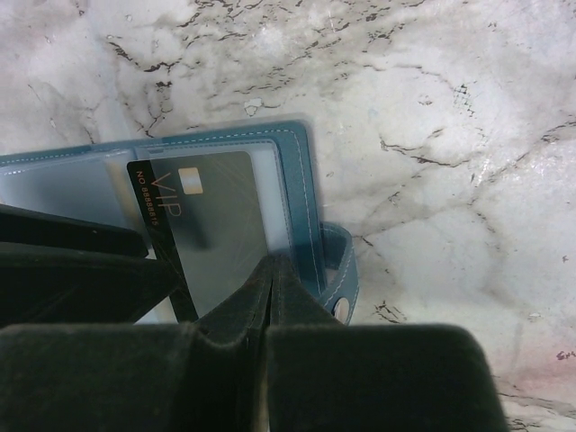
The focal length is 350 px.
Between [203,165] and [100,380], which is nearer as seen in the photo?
[100,380]

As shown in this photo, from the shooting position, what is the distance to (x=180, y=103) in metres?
0.140

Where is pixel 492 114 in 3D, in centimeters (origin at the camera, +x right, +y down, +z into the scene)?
(6.5, -3.3, 11.2)

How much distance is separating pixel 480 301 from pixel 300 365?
0.133m

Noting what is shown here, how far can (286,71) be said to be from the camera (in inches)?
4.89

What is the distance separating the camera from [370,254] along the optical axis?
0.473 ft

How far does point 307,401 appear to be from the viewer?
3.0 centimetres

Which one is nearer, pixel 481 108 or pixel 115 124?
pixel 481 108

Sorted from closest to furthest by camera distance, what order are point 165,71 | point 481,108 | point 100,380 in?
point 100,380 < point 481,108 < point 165,71

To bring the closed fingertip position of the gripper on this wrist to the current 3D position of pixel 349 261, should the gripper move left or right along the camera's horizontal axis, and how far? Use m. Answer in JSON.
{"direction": "right", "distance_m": 0.029}

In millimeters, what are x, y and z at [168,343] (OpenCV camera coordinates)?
(-11, 12, 33)

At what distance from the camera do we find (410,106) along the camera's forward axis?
0.387 ft

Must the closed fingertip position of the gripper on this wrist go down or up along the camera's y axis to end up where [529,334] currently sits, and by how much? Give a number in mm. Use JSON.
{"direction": "down", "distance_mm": 27}

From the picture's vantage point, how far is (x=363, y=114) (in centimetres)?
12.3

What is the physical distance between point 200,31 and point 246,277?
0.329 feet

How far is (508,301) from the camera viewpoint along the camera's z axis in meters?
0.136

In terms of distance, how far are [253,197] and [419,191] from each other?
6.4 centimetres

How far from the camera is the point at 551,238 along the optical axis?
12.3 cm

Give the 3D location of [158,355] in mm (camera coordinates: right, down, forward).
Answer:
(-12, 13, 32)

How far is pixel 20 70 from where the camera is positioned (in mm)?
154

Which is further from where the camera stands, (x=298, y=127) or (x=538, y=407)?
(x=538, y=407)

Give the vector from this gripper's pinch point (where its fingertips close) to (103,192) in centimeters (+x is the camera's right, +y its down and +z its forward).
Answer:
(-7.8, -3.1, 0.9)

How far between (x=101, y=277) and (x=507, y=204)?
0.140 metres

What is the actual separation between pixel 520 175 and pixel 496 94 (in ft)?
0.094

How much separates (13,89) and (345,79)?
0.492 ft

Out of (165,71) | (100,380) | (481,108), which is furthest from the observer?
(165,71)

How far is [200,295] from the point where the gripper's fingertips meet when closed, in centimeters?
4.6
